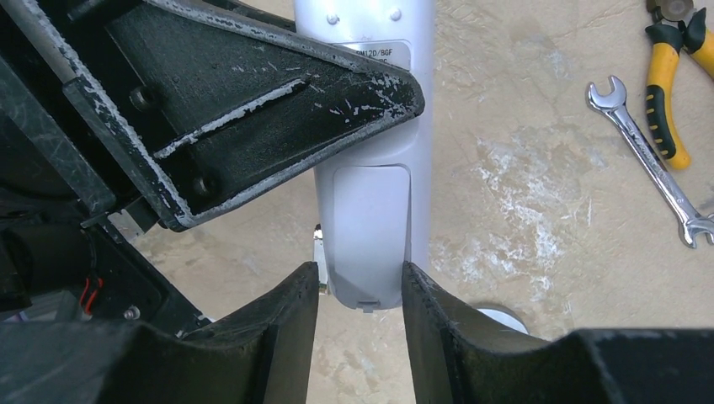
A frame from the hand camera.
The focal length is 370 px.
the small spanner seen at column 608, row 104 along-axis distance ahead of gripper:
14.3 centimetres
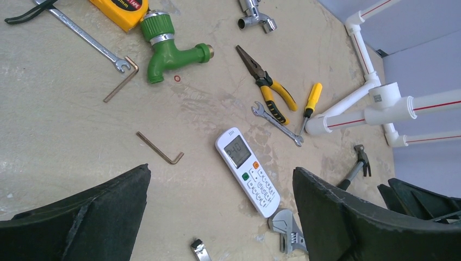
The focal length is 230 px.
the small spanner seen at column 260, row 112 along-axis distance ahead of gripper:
21.0 centimetres
